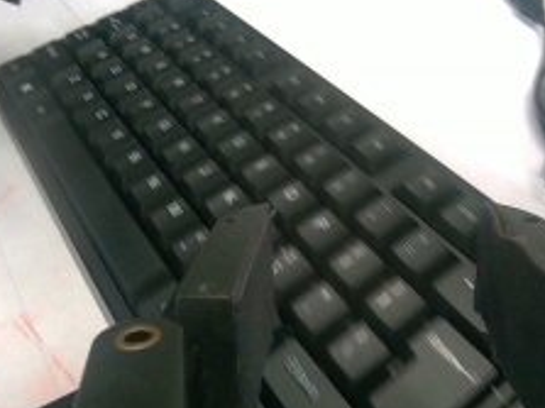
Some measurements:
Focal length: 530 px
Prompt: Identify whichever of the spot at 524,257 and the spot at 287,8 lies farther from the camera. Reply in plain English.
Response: My answer is the spot at 287,8.

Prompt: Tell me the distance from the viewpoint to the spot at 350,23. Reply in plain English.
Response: Close to 0.308 m.

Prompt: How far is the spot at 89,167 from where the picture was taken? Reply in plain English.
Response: Close to 0.231 m.

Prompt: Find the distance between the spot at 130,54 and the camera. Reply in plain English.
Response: 0.281 m.

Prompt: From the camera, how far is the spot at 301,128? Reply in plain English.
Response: 0.220 m from the camera.

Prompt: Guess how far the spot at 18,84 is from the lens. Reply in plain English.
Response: The depth is 0.283 m.

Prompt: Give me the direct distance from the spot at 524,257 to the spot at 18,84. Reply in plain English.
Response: Estimated: 0.272 m.

